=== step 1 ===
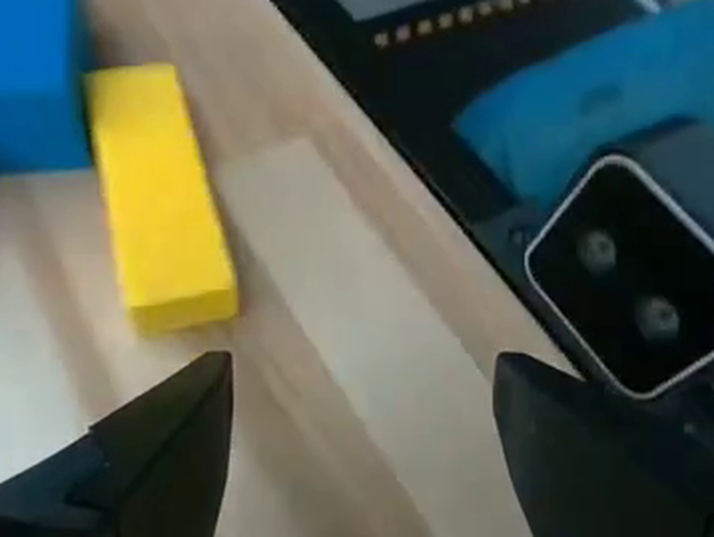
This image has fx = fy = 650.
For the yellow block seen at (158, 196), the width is 25 mm.
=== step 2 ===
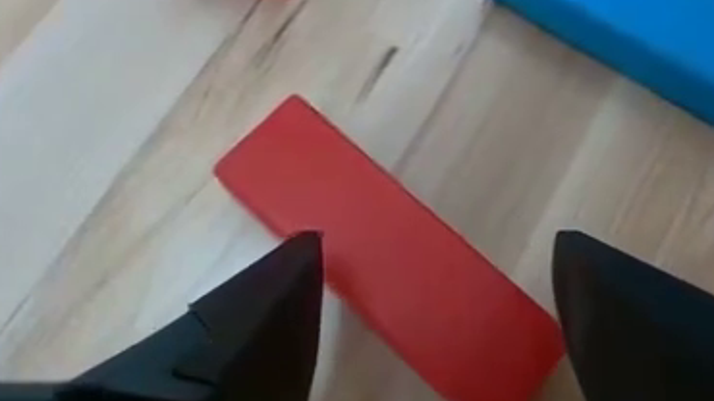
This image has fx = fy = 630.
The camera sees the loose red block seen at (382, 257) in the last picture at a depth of 125 mm.
